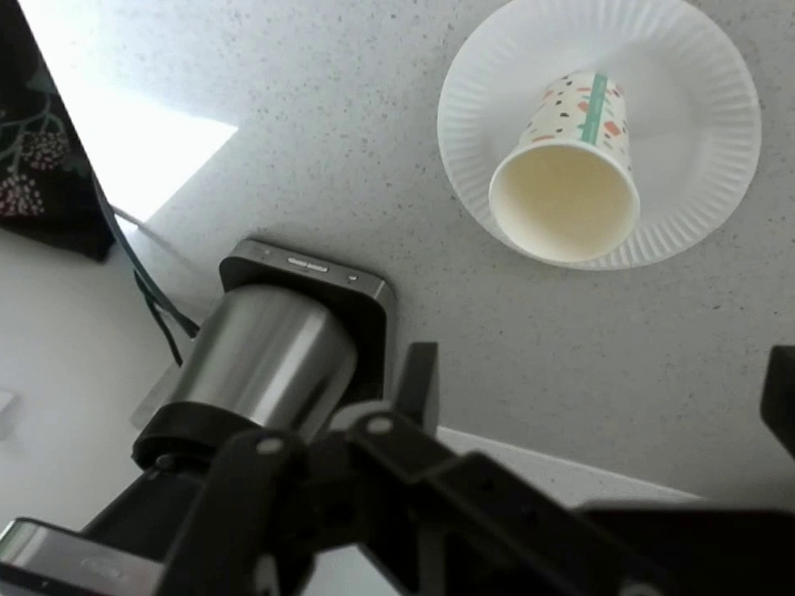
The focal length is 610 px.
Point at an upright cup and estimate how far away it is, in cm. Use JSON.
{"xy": [566, 177], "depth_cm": 33.2}
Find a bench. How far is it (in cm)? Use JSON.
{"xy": [614, 357], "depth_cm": 57.9}
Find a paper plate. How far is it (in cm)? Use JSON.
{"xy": [473, 124], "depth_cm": 43.3}
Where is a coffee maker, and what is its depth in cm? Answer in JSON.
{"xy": [270, 348], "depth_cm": 52.9}
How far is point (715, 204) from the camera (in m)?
0.427
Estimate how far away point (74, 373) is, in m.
0.739
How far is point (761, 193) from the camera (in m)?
0.424
